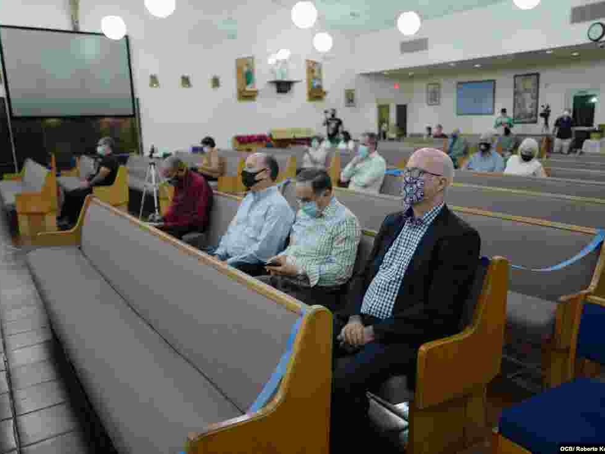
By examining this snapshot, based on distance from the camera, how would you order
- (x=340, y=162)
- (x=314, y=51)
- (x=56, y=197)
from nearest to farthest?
(x=56, y=197), (x=340, y=162), (x=314, y=51)

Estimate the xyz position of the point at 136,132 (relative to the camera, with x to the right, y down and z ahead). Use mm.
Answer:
(-3640, -2070, 11196)

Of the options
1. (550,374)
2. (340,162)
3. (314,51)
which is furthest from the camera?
(314,51)

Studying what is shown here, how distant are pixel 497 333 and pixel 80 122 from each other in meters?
10.1

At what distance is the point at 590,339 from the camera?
235 cm

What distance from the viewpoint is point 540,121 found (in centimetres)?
1365

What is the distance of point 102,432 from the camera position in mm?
2319

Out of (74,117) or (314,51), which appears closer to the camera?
(74,117)

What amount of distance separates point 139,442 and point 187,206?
9.03 feet

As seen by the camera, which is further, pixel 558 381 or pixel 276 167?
pixel 276 167

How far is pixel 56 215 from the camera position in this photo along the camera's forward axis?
6.60 metres

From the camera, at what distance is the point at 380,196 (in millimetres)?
3493

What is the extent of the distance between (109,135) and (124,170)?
4.01 meters

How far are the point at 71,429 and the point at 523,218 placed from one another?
2503 millimetres

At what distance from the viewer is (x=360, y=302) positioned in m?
2.17

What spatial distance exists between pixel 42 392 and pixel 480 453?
218 centimetres

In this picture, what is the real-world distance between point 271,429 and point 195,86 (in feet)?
38.5

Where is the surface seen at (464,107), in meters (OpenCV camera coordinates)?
(4.91, -3.62, 15.38)

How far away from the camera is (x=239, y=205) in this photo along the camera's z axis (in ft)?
11.7

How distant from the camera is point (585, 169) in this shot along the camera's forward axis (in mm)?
4904

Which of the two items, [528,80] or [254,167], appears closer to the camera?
[254,167]

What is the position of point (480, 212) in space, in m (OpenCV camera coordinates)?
(1.04, -0.08, 2.97)

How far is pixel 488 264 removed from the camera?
1999 millimetres
